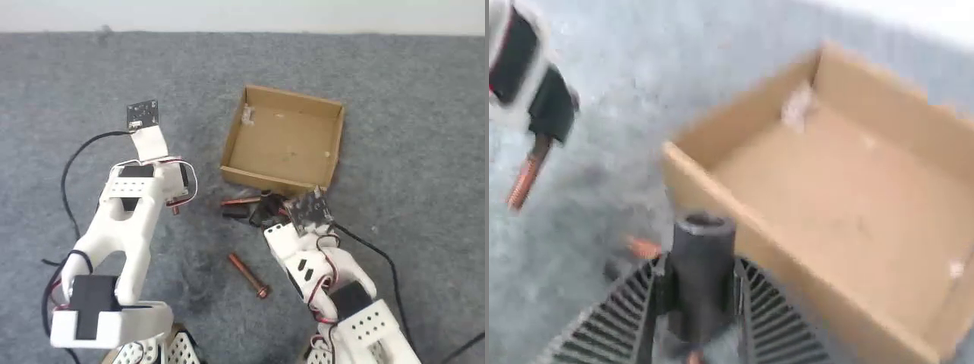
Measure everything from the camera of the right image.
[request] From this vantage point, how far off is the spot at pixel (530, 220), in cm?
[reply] It's 21.7 centimetres away.
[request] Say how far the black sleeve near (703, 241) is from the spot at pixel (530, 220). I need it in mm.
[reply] It comes to 150 millimetres.
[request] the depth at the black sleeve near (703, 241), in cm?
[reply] I'd estimate 10.8 centimetres.
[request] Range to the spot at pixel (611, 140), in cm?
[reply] Its depth is about 26.1 centimetres.
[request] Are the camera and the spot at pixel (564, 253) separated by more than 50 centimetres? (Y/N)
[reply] N
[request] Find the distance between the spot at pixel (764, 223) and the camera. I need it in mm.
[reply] About 175 millimetres from the camera.
